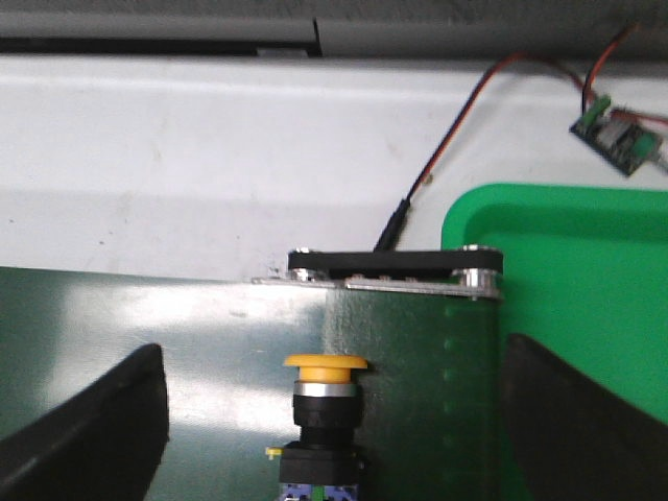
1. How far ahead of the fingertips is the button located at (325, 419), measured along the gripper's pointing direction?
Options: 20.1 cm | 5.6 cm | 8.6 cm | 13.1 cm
8.6 cm
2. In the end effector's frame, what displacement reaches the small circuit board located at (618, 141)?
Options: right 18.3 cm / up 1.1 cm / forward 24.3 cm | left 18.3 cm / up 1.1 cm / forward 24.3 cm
right 18.3 cm / up 1.1 cm / forward 24.3 cm
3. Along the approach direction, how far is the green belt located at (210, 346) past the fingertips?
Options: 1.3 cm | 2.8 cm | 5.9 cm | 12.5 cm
12.5 cm
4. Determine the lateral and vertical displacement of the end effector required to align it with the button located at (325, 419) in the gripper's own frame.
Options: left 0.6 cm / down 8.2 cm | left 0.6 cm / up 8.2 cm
left 0.6 cm / down 8.2 cm
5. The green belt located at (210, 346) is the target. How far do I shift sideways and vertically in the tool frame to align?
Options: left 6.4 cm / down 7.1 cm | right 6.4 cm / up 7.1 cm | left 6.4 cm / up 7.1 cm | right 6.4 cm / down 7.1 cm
left 6.4 cm / down 7.1 cm
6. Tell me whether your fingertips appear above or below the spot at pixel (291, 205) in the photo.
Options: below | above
below
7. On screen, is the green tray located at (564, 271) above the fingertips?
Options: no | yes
yes
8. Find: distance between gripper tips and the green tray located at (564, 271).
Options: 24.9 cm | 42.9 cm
24.9 cm
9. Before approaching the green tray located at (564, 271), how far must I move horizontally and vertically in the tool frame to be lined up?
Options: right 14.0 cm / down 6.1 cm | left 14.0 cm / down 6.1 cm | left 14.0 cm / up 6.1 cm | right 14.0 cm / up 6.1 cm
right 14.0 cm / down 6.1 cm
